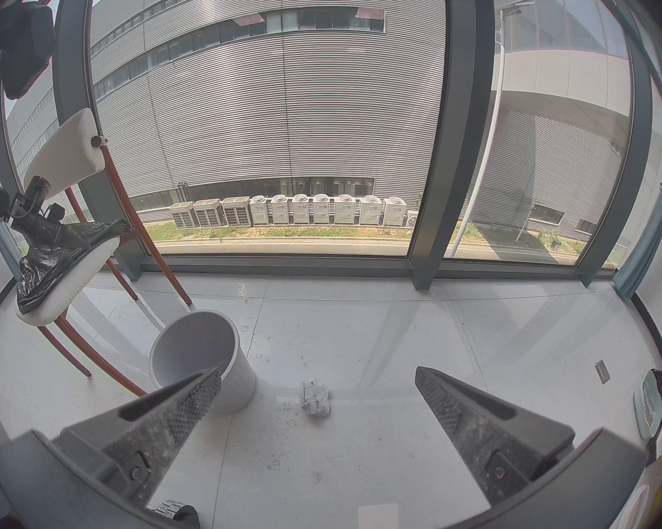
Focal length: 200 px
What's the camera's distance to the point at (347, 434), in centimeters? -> 29.5 cm.
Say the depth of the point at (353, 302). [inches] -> 21.7 in.
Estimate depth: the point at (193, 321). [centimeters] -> 29.6 cm.
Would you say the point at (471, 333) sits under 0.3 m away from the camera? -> No.
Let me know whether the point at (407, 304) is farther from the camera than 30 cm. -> Yes.
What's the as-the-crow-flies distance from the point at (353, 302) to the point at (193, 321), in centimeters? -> 38.6 cm.
